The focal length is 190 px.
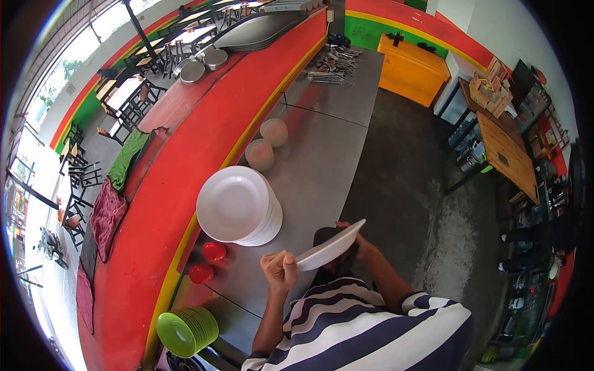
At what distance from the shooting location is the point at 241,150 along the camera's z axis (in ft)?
2.619

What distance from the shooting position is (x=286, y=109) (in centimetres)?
100.9

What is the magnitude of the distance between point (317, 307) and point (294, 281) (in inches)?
4.83

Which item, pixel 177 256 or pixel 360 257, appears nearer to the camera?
pixel 360 257

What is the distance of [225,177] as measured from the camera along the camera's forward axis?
0.522 metres

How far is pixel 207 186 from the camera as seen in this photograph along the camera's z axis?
0.522 metres

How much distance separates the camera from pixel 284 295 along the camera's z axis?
1.125ft

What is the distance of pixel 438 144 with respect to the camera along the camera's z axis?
176.1 centimetres

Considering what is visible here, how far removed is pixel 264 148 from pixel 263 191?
33.8 centimetres

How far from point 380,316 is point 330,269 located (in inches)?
10.73

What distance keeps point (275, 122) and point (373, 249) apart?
0.672 m

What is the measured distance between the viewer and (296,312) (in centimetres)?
45.5

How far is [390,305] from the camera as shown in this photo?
0.378m

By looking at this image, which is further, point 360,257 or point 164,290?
point 164,290

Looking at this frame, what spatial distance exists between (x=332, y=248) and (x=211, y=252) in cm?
50.0

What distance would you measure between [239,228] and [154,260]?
0.391 metres

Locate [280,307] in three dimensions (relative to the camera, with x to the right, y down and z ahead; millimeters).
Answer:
(-32, 261, 346)

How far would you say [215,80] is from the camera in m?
0.545

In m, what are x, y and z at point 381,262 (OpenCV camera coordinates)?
(0.217, 0.192, 0.416)

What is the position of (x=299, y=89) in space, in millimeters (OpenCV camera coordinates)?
(26, -604, 1084)
